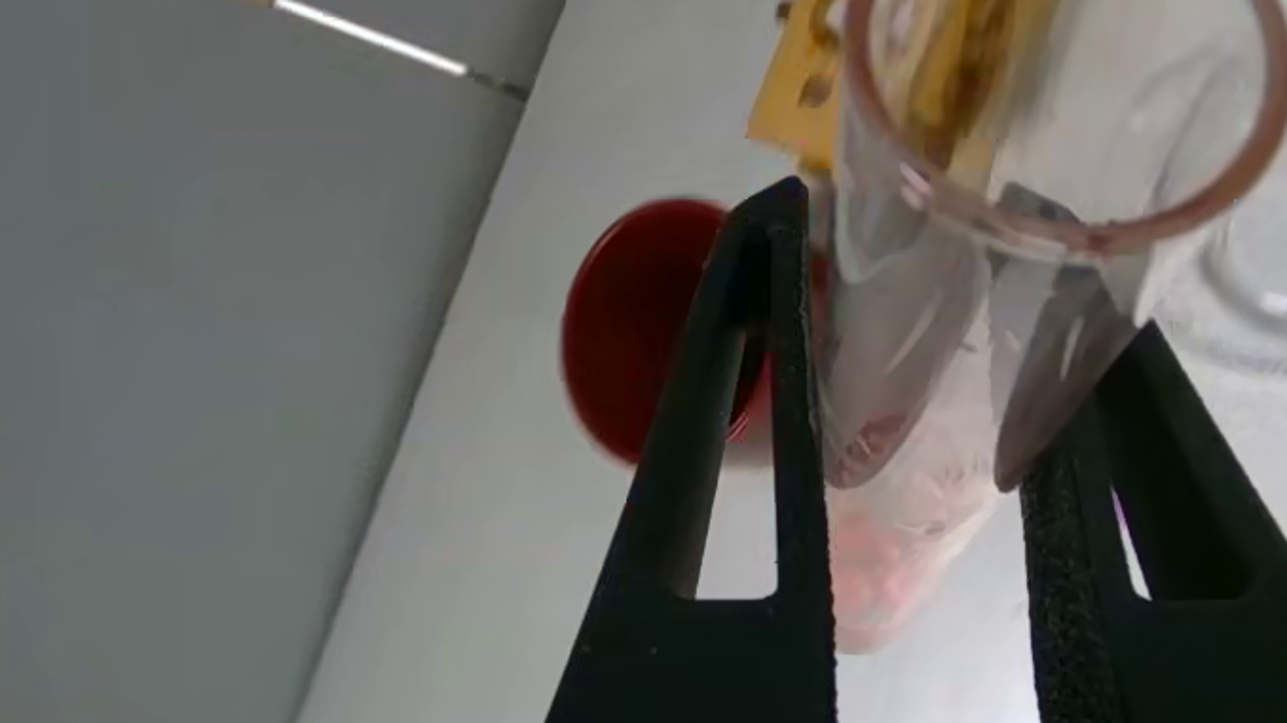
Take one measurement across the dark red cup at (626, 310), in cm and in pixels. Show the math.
Physical size: about 7.4 cm
Endpoints: (586, 427), (665, 200)
Apparent size = sqrt((665 - 586)^2 + (427 - 200)^2) = 240 px
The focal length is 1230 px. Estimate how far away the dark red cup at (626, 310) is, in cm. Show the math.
Depth = focal length * physical size / apparent size = 1230 * 7.4 / 240 = 37.9 cm
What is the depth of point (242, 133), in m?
0.451
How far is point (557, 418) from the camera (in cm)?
50.6
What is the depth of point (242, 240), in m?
0.466
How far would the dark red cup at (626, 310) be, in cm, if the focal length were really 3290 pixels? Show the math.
Depth = focal length * physical size / apparent size = 3290 * 7.4 / 240 = 101.4 cm
